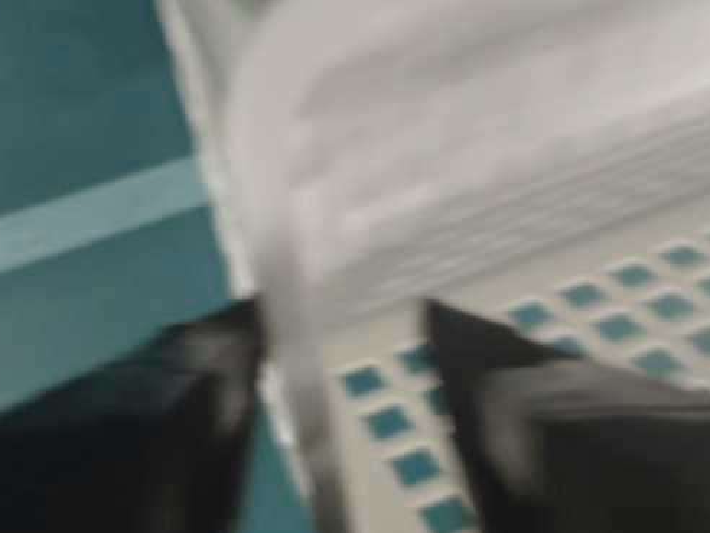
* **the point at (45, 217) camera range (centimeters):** 20.3
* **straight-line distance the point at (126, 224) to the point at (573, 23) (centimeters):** 11.8
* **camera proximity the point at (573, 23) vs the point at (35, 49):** point at (35, 49)
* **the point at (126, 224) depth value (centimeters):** 21.1
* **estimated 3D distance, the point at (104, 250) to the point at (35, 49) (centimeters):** 4.8
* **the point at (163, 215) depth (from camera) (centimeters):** 21.3
